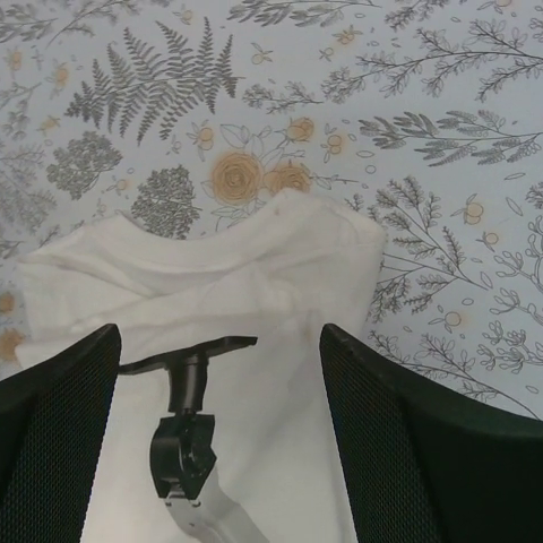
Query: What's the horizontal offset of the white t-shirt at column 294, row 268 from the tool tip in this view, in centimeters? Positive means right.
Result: 5.1
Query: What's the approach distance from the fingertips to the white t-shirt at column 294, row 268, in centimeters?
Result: 12.4
